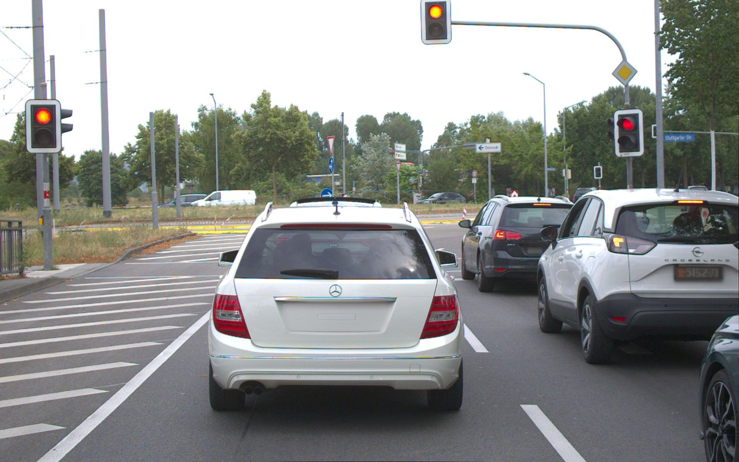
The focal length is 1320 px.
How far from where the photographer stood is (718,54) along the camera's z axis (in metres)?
20.9

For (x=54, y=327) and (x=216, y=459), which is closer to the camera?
(x=216, y=459)

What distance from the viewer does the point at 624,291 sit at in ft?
37.3

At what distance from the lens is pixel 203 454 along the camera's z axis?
792cm

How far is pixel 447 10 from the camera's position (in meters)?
28.2

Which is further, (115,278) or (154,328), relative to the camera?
(115,278)

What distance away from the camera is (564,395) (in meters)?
10.1

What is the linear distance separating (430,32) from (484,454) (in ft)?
68.2

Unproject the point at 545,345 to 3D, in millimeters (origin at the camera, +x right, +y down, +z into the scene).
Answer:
(1820, 1206, 13484)

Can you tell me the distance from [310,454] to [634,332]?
4410mm

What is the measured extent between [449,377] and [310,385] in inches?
34.6

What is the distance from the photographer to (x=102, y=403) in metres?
9.60

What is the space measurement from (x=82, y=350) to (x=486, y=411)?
5089 mm

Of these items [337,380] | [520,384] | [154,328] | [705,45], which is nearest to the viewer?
[337,380]

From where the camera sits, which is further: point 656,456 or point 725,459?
point 656,456

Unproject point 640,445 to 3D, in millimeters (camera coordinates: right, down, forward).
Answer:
(1731, 1376, 8338)

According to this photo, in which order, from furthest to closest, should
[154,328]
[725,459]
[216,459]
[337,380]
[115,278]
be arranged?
[115,278], [154,328], [337,380], [216,459], [725,459]

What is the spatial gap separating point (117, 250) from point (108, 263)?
1.34 metres

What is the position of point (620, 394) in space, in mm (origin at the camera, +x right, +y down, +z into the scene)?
(1984, 1307, 10331)

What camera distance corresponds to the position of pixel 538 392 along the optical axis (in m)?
10.3

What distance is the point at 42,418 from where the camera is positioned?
354 inches

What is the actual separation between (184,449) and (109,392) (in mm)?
2446

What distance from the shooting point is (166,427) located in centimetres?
874
